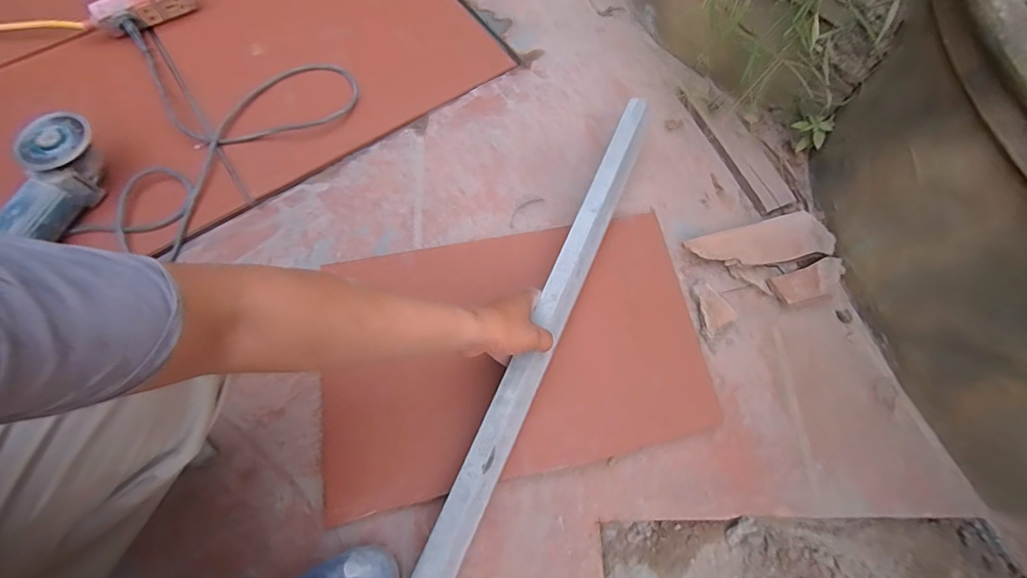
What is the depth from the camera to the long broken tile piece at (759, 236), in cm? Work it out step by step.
Opposite edges: (690, 252), (826, 229)
Real span across the view: about 19.8 cm
Span in the image = sqrt((826 - 690)^2 + (252 - 229)^2) = 138 px
Focal length: about 450 px
Distance from the camera = focal length * real span / span in the image = 450 * 19.8 / 138 = 64.6 cm
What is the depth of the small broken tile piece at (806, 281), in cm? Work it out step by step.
Opposite edges: (775, 295), (844, 269)
Real span across the view: about 10.5 cm
Span in the image = sqrt((844 - 775)^2 + (295 - 269)^2) = 74 px
Distance from the camera = focal length * real span / span in the image = 450 * 10.5 / 74 = 63.9 cm
